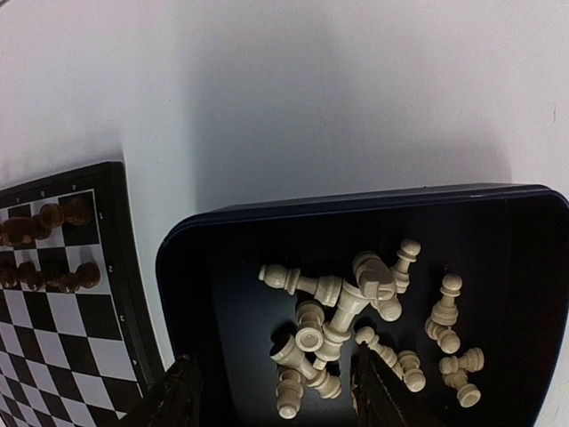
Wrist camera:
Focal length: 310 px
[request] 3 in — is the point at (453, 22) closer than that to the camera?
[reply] nope
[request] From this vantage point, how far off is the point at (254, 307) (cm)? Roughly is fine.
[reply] around 17 cm
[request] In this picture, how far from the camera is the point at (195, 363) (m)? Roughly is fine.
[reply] around 0.09 m
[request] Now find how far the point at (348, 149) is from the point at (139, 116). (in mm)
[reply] around 124 mm
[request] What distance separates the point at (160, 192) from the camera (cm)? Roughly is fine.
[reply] around 17 cm
